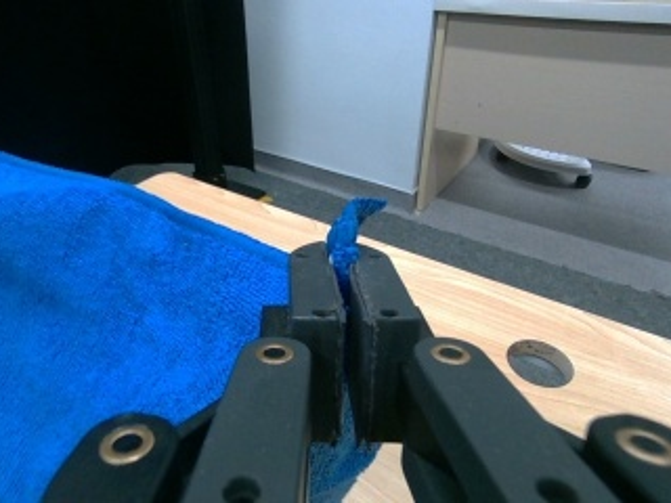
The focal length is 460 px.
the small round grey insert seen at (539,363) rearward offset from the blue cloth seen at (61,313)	0.26 meters.
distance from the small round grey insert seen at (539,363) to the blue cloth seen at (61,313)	0.37 meters.
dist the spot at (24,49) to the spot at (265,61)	0.83 meters.
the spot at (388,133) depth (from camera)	1.60 meters.
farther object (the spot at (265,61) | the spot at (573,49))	The spot at (265,61).
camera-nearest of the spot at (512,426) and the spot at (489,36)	The spot at (512,426).
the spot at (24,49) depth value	1.20 meters.
